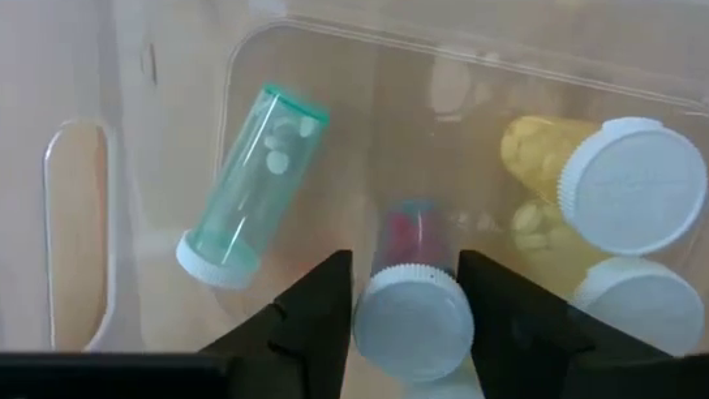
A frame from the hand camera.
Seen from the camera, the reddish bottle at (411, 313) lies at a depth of 8.7 centimeters.
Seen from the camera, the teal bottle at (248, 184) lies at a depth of 13.6 centimeters.
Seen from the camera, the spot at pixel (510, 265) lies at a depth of 15.5 centimeters.
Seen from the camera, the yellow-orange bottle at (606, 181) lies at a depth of 7.9 centimeters.
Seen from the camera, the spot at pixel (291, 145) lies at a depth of 13.6 centimeters.
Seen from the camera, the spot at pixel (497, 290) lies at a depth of 8.1 centimeters.
